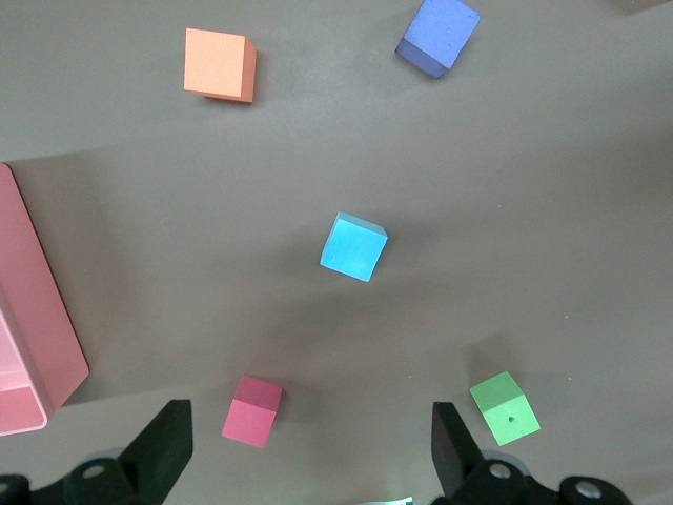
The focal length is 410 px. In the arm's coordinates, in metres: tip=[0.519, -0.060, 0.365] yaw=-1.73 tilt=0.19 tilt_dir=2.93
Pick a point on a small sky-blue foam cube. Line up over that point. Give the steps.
Small sky-blue foam cube: pixel (355, 241)
Spot straight below the gripper: (332, 235)
Gap right in the picture ~ 0.026 m
Gap up in the picture ~ -0.007 m
Picture right, in the arm's axes = (cos(yaw), sin(yaw)) = (cos(-1.73), sin(-1.73)) = (-0.159, -0.987)
Picture up, in the arm's axes = (-sin(yaw), cos(yaw)) = (0.987, -0.159)
Move = gap right * picture right + gap up * picture up = 0.026 * (-0.159, -0.987) + (-0.007) * (0.987, -0.159) = (-0.011, -0.025) m
New position = tip + move = (0.519, -0.060) + (-0.011, -0.025) = (0.508, -0.085) m
Length of the move = sqrt((-0.011)**2 + (-0.025)**2) = 0.027 m
Lined up to begin with (within 0.02 m)? 0.027 >= 0.02, so no
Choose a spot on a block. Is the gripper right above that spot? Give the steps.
Block: pixel (443, 25)
Spot straight below the gripper: (332, 235)
Gap right in the picture ~ 0.118 m
Gap up in the picture ~ 0.215 m
Picture right, in the arm's axes = (cos(yaw), sin(yaw)) = (cos(-1.73), sin(-1.73)) = (-0.159, -0.987)
Picture up, in the arm's axes = (-sin(yaw), cos(yaw)) = (0.987, -0.159)
Move = gap right * picture right + gap up * picture up = 0.118 * (-0.159, -0.987) + 0.215 * (0.987, -0.159) = (0.193, -0.151) m
New position = tip + move = (0.519, -0.060) + (0.193, -0.151) = (0.712, -0.211) m
Length of the move = sqrt(0.193**2 + (-0.151)**2) = 0.245 m
Lined up (within 0.02 m)? 0.245 >= 0.02, so no
